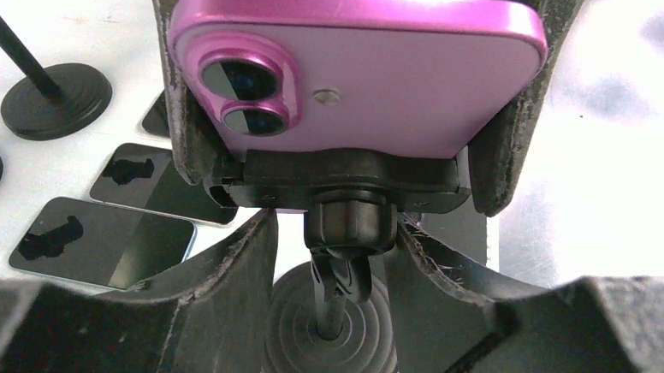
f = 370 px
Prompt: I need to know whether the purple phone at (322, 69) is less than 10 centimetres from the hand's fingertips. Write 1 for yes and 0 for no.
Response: 1

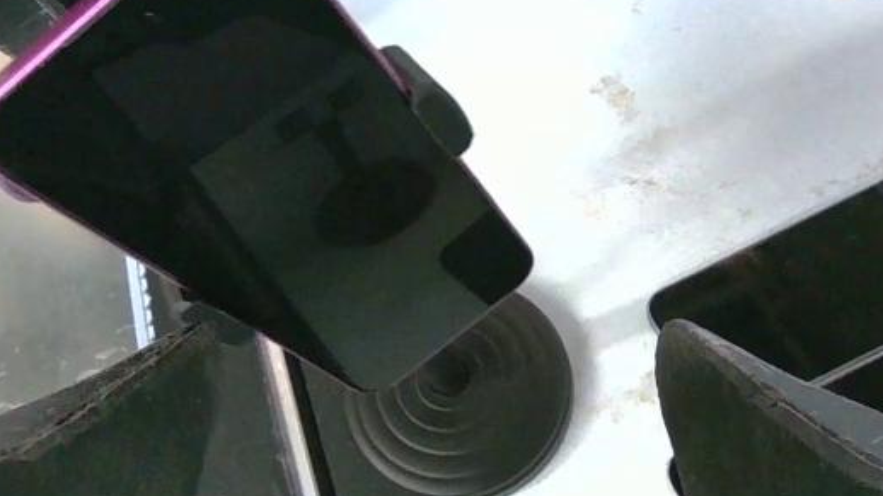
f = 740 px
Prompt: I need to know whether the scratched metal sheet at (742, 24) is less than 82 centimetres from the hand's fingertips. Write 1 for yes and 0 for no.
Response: 1

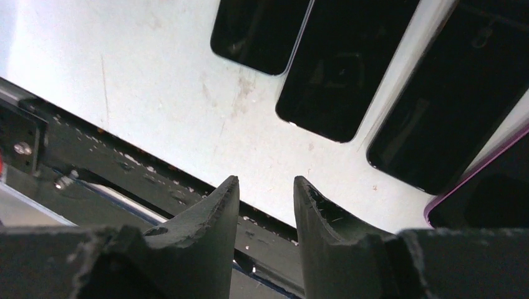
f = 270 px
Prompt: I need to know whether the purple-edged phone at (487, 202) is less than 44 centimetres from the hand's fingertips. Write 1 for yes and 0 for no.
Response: 1

